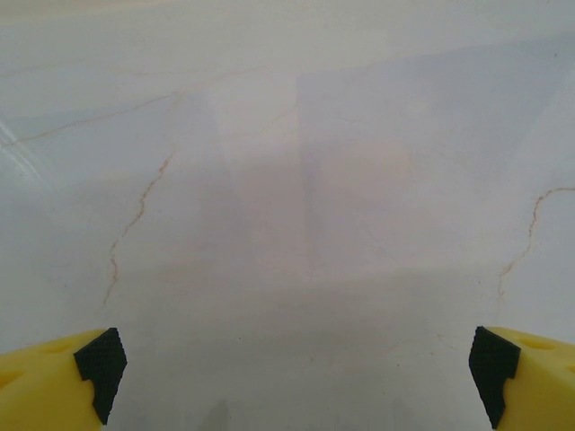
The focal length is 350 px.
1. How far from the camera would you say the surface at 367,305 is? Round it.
16cm
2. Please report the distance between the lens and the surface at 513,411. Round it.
8cm
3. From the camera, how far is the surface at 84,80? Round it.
28cm
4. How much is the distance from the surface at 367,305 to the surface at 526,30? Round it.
26cm
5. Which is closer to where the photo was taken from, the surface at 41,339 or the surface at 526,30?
the surface at 41,339
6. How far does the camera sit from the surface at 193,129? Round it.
23cm
